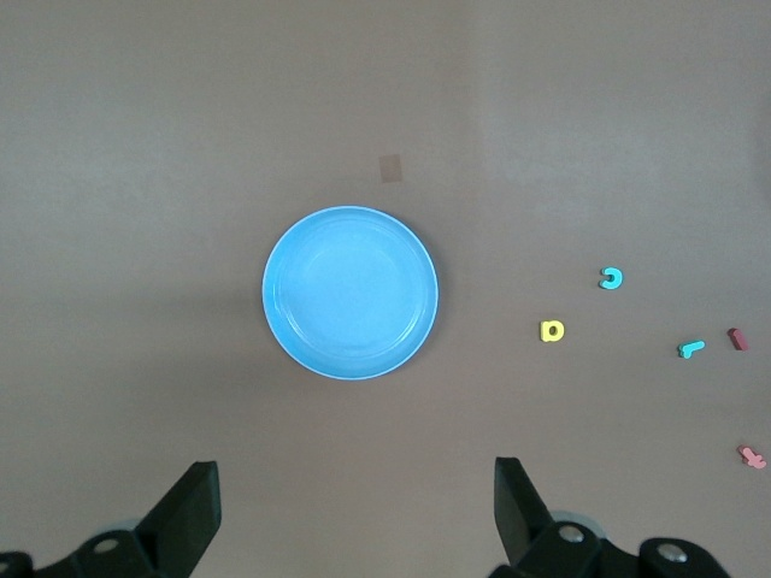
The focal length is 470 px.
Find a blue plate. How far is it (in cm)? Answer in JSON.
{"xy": [349, 293], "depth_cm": 54.4}
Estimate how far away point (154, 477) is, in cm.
59.2
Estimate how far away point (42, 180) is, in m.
0.542
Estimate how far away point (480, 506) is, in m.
0.582
